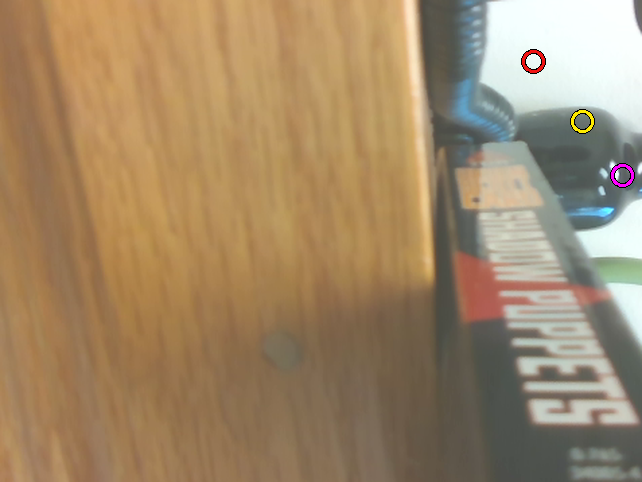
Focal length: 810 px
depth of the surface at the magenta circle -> about 413 millimeters
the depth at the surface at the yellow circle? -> about 418 millimeters
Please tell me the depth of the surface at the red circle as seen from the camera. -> about 428 millimeters
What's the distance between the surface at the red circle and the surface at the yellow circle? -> about 42 millimeters
